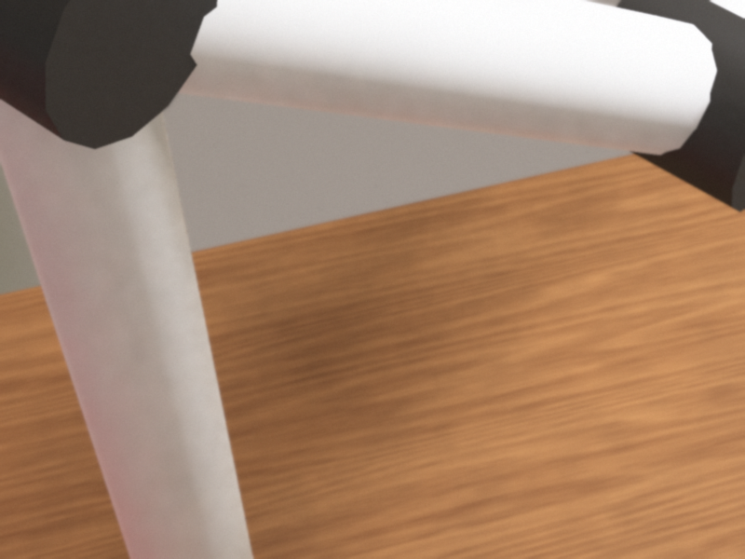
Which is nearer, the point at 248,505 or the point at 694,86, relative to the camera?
the point at 694,86

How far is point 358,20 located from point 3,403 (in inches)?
20.61

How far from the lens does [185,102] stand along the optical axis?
2.083 meters

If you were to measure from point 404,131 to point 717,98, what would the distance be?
1462mm

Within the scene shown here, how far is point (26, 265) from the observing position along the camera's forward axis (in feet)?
6.334

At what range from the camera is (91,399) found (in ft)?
1.876

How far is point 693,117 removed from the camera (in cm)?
59.5

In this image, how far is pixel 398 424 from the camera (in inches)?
36.90

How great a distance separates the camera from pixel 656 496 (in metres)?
0.907

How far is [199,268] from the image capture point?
100.6 centimetres

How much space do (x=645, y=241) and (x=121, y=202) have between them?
1.894 feet

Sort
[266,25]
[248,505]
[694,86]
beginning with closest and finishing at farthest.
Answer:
[266,25], [694,86], [248,505]

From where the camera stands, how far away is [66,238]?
1.624 feet

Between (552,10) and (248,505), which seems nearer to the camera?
(552,10)

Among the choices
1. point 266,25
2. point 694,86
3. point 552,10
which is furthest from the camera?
point 694,86

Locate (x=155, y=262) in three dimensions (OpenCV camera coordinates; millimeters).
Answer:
(-65, -5, 515)

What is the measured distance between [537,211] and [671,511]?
0.215 metres

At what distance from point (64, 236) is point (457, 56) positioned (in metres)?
0.128

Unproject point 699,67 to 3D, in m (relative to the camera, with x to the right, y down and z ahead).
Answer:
(0.112, -0.073, 0.590)

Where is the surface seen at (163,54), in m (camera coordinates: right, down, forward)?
(-0.054, -0.058, 0.445)

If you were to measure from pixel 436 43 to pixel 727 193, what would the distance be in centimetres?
15.1

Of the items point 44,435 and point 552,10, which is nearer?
point 552,10

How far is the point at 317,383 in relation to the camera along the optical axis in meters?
0.955
